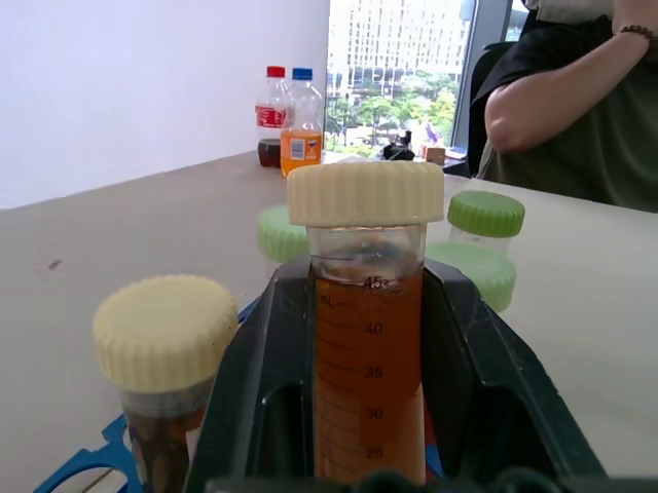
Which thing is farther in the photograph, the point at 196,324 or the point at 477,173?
the point at 477,173

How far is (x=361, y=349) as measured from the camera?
8.6cm

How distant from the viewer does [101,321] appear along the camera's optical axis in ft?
0.365

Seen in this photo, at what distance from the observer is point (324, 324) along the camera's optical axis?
0.292 ft

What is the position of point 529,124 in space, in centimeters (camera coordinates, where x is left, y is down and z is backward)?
(-35.5, -21.6, -70.5)

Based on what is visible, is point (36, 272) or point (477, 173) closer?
point (36, 272)

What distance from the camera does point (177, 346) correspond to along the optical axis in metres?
0.100

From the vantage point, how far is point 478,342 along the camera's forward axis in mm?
67

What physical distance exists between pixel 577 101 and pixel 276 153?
0.506 metres

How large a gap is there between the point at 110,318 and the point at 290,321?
66 mm

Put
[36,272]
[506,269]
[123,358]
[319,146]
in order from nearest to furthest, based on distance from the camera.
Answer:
[123,358], [506,269], [36,272], [319,146]

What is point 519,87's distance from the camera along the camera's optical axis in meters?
0.687

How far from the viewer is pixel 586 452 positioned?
0.062m

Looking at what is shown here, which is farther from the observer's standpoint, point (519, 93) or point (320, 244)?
point (519, 93)

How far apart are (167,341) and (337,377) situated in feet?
0.145

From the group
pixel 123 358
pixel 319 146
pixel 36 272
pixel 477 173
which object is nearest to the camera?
pixel 123 358

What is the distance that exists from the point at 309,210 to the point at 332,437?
54 millimetres

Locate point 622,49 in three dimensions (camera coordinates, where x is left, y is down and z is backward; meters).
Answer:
(-0.454, -0.306, -0.616)

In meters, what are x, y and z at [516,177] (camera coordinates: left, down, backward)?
(-0.369, -0.138, -0.789)

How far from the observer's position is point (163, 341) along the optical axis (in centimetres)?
10.1

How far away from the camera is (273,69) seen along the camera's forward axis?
57.5 centimetres

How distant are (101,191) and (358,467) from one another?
0.583 meters
